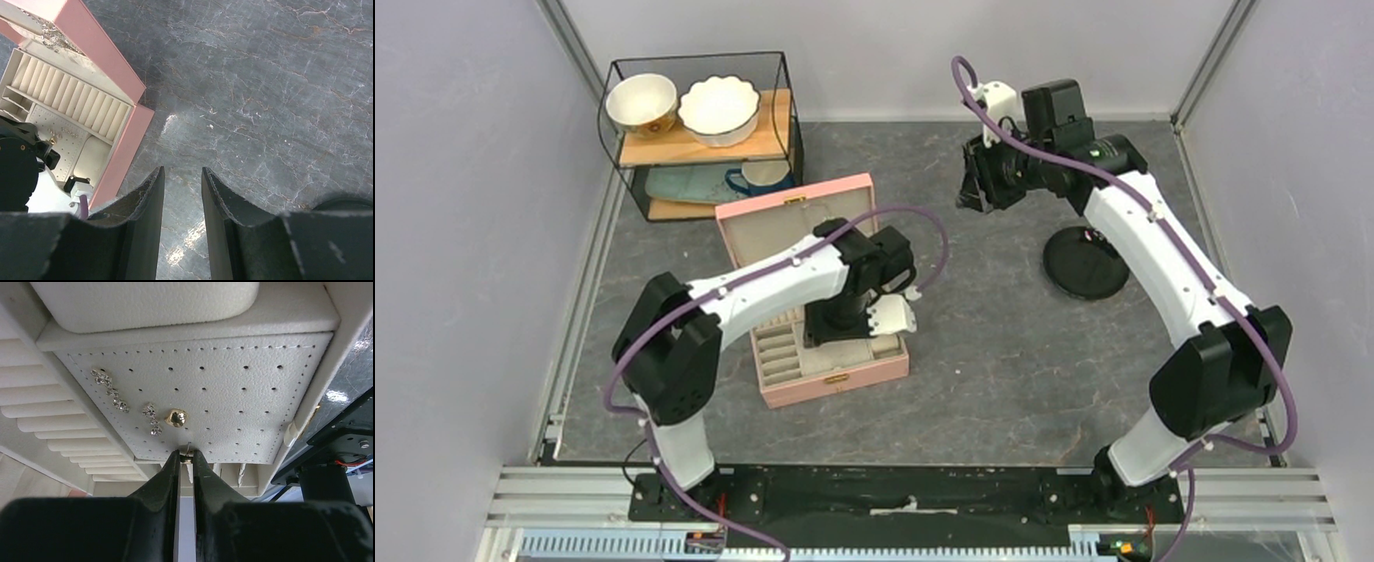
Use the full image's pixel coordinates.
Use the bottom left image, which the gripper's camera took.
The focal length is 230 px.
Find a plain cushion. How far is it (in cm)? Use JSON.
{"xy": [146, 302], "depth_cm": 6.5}
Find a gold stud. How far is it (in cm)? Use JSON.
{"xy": [176, 418], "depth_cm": 11.3}
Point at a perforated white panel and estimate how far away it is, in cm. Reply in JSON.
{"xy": [245, 393], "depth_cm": 9.6}
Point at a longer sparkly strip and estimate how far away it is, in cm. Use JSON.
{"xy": [102, 377], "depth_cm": 9.1}
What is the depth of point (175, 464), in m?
0.11
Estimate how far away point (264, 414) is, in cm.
10.6
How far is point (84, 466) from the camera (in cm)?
20.1
